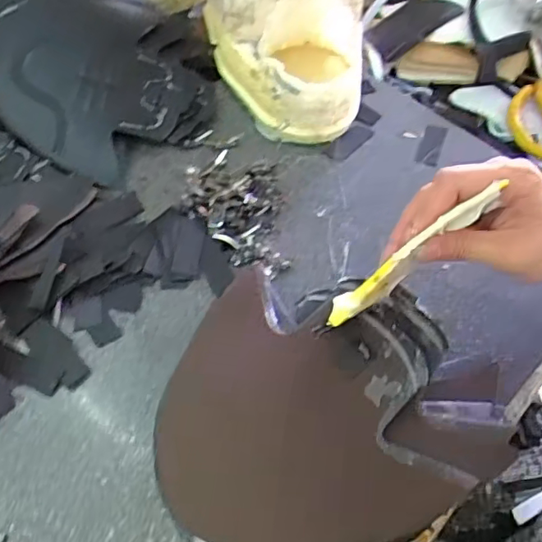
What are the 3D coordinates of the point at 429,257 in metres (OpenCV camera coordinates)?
(0.093, -0.008, 0.335)

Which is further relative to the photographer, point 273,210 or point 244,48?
point 244,48

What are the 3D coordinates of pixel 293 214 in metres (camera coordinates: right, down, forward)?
(0.019, -0.048, 0.486)

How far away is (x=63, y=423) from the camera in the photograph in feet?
1.246

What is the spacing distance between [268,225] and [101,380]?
18.0 cm

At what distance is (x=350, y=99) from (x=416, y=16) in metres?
0.177

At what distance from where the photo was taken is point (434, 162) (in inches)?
20.90

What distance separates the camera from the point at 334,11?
0.514m

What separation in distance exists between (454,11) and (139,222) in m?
0.399

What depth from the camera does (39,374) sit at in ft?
1.303

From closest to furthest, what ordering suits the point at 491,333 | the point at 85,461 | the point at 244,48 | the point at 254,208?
the point at 85,461, the point at 491,333, the point at 254,208, the point at 244,48

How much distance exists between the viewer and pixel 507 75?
1.957 ft

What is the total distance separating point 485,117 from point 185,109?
296 millimetres

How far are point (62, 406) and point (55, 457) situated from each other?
0.110 feet

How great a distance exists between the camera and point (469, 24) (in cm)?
62.3

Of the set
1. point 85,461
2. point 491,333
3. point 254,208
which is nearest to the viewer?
point 85,461

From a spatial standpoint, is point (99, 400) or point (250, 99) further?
point (250, 99)

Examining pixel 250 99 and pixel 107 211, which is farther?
pixel 250 99

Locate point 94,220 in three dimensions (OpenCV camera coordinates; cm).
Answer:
(-14.2, -4.1, 46.3)

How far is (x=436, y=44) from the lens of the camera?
59.1 centimetres

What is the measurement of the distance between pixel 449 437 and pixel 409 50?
413 millimetres

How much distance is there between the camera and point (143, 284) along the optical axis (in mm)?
443

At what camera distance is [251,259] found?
0.457 meters
